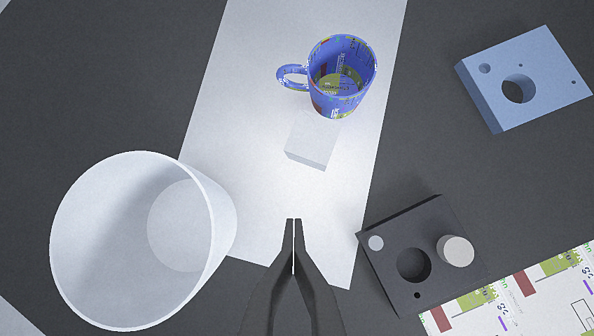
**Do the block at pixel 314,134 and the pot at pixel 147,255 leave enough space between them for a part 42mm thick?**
Yes

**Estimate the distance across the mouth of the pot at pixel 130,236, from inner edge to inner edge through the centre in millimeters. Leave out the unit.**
151

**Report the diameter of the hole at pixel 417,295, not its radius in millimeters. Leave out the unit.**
7

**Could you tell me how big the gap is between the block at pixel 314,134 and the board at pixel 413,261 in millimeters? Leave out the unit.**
87

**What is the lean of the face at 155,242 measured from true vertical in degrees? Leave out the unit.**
90

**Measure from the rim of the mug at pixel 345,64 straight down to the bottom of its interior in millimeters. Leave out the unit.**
67

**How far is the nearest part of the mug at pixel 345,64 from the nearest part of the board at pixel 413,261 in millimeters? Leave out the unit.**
140

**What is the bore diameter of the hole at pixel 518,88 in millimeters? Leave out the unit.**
40

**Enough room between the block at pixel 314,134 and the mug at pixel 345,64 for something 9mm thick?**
Yes

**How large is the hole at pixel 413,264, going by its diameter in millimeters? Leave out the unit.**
39

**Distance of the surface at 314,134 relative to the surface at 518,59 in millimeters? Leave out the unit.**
280

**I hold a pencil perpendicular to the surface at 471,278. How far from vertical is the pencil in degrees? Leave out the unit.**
0

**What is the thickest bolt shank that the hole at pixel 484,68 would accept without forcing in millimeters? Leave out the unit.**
15

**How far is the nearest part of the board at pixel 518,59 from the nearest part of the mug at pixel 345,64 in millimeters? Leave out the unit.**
130

